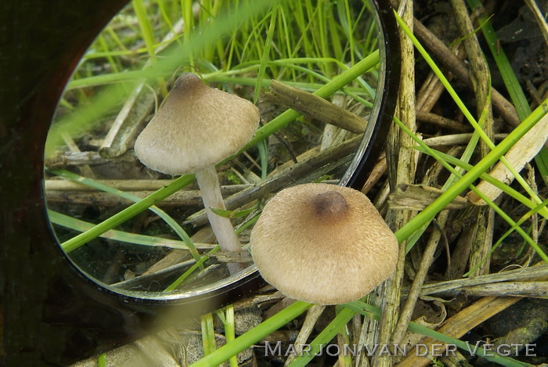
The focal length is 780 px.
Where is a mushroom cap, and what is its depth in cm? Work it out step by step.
Location: (322, 244)
Edge pixels: (252, 232), (396, 257)
Span in pixels = √((396 − 252)² + (257 − 232)²) = 146 px
Real span ≈ 2.3 cm
Distance from the camera = focal length × real span / span in pixels = 780 × 2.3 / 146 = 12.3 cm
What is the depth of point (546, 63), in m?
0.167
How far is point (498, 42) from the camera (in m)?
0.166
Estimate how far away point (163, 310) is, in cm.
13.8
